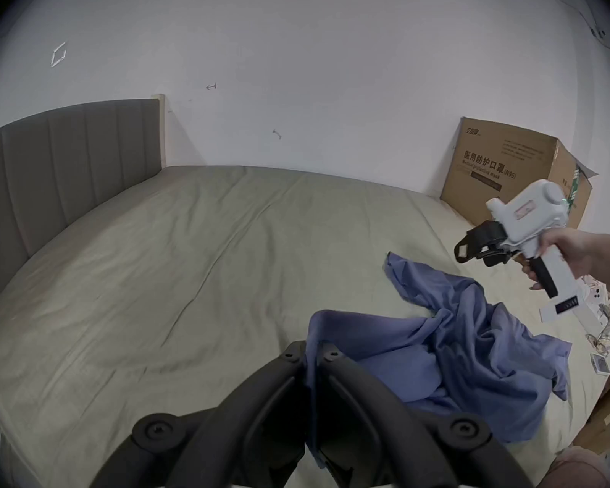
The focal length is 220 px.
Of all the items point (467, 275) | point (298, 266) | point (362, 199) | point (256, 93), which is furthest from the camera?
point (256, 93)

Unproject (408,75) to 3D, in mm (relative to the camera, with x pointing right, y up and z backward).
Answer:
(484, 811, -754)

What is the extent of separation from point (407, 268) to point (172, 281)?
39.4 centimetres

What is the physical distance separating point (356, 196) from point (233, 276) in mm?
571

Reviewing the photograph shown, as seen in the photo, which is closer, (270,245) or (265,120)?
(270,245)

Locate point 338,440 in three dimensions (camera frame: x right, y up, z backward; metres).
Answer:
(0.013, -0.079, -0.063)

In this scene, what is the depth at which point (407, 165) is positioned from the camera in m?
1.00

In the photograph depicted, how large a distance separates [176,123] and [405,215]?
43.41 inches

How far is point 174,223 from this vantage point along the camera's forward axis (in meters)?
0.44

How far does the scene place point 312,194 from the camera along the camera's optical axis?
0.70 meters

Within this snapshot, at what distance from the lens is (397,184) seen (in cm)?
105.3

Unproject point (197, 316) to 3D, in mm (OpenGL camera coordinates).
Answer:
(-139, -91, -247)

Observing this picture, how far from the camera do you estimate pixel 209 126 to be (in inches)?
34.45

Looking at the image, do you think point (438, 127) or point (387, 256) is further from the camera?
point (438, 127)

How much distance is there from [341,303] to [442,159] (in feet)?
3.63

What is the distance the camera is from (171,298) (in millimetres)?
265

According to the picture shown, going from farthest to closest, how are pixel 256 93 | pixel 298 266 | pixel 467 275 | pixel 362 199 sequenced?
pixel 256 93 > pixel 362 199 > pixel 467 275 > pixel 298 266

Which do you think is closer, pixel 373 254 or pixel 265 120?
pixel 373 254

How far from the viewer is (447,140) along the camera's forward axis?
0.91m

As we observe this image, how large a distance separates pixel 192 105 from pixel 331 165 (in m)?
0.74

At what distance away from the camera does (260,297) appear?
0.29m

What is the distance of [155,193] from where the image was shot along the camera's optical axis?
1.948 feet

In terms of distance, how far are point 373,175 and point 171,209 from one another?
0.91 metres
